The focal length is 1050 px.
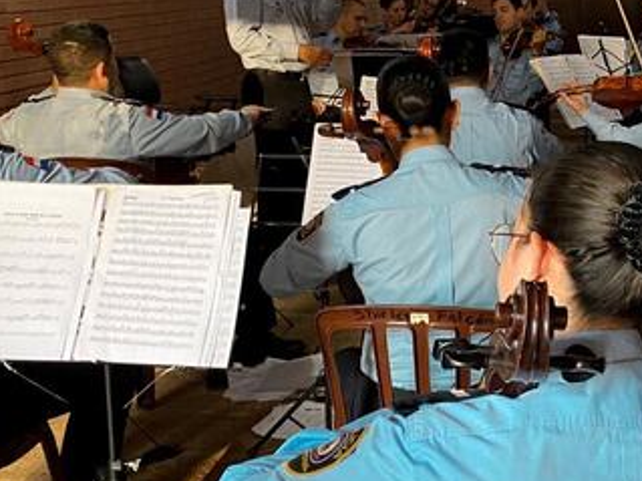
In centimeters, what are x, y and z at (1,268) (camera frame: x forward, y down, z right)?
(177, 5, -50)

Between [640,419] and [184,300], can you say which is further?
[184,300]

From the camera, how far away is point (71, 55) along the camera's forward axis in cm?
333

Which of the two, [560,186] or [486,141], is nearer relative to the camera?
[560,186]

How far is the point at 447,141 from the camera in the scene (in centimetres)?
252

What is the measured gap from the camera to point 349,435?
109 centimetres

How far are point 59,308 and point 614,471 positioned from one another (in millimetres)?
1012

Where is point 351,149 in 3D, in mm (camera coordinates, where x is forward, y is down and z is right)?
(2968, -253, 88)

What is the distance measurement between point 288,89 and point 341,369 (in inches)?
92.0

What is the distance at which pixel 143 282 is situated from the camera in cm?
170

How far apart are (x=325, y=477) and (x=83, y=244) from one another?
822mm

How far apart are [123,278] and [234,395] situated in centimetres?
197

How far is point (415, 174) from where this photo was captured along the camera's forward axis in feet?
7.54

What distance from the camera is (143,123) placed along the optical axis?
3.40 m

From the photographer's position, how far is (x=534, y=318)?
3.22ft

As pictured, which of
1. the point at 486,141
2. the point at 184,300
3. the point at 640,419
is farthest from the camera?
the point at 486,141

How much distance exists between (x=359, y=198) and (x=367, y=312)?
1.69 ft

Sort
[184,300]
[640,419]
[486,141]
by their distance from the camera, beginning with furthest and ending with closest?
[486,141] → [184,300] → [640,419]

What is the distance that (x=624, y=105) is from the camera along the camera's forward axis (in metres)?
4.61

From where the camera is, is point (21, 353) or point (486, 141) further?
point (486, 141)

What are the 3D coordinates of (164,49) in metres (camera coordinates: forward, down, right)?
(6.76, -1.18, -0.94)

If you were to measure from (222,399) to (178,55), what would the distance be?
3.84 meters

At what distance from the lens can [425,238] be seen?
228cm
